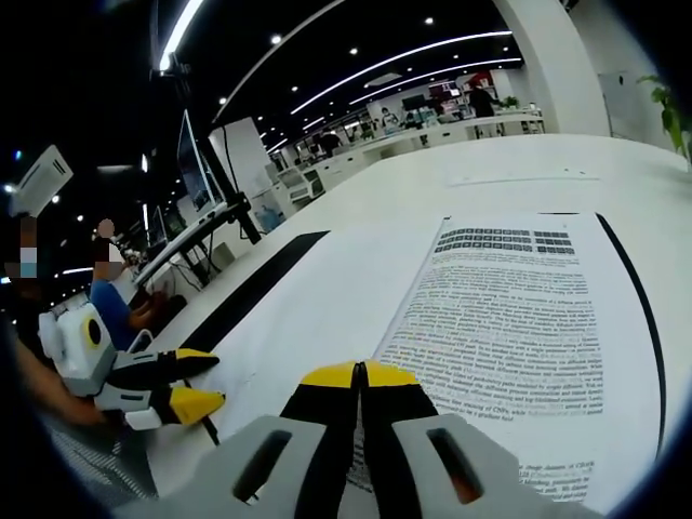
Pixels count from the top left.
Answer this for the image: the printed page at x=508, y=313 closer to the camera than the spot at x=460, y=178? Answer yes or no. yes
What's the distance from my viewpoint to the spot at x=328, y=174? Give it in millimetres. 2689 mm
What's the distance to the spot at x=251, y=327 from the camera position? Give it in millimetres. 226 mm
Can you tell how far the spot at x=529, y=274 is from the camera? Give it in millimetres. 128 mm
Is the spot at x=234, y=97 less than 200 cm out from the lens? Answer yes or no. no
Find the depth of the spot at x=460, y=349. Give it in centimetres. 11.0 cm
